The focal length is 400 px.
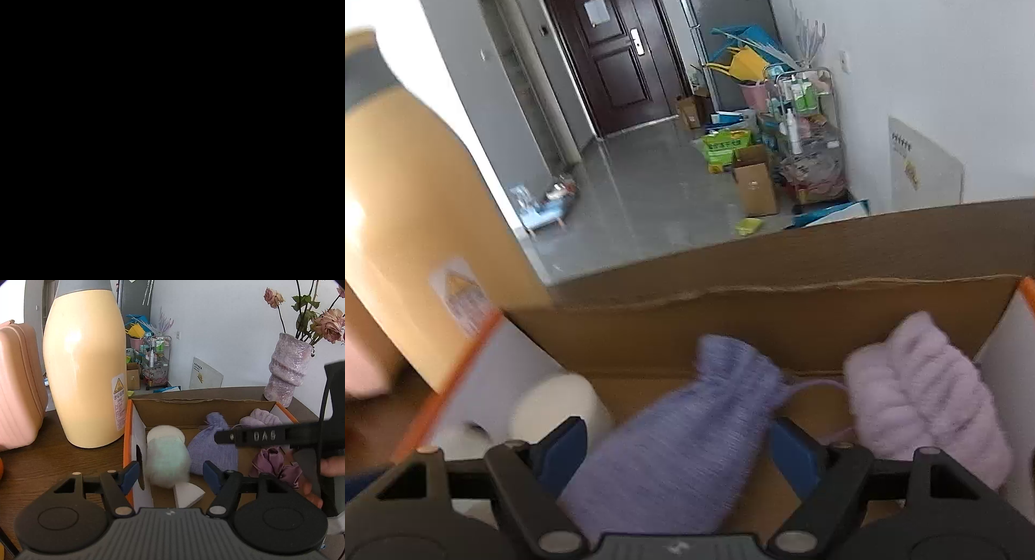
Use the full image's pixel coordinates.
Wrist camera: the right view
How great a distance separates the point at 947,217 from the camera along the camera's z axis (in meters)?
0.325

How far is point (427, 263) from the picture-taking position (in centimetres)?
23.0

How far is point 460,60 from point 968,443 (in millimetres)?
2969

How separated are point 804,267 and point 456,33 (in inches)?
115.35

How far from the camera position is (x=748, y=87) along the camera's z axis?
227.3 centimetres

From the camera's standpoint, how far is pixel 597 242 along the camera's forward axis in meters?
2.302

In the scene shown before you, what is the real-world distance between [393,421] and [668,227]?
1944mm

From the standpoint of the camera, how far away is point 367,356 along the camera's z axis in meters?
0.303

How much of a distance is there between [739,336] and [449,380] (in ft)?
0.584

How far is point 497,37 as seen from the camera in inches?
103.85

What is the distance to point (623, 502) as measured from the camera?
0.155m

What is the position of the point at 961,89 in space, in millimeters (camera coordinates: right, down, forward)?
(586, -436, 653)

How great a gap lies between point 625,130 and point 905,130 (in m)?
3.819

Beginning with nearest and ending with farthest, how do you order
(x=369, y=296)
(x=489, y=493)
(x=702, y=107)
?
(x=489, y=493) → (x=369, y=296) → (x=702, y=107)

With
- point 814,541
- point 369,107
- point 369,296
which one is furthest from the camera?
point 369,296

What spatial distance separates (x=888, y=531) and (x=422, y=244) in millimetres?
282

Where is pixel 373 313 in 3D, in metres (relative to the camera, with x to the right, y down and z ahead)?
(-0.258, 0.019, 0.253)

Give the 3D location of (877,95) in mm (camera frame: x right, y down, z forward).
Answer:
(619, -634, 1136)

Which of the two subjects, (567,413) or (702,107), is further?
(702,107)

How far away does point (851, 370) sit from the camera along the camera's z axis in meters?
0.185

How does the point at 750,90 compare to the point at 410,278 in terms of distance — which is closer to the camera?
the point at 410,278

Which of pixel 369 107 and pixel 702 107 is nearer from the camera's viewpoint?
pixel 369 107

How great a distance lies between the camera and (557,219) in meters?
2.717
